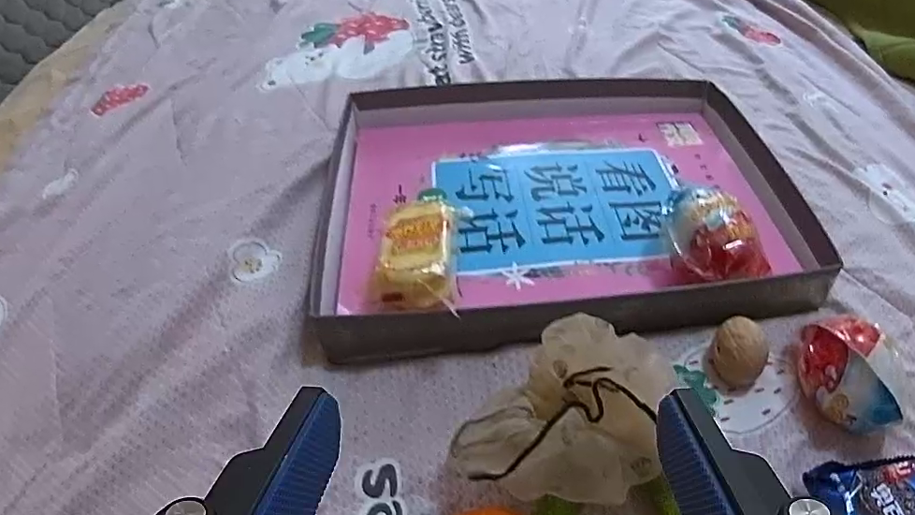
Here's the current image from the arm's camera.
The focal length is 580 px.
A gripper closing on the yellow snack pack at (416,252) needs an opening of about 41 millimetres.
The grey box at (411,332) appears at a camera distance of 284 millimetres.
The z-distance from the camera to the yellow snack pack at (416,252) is 296 millimetres.
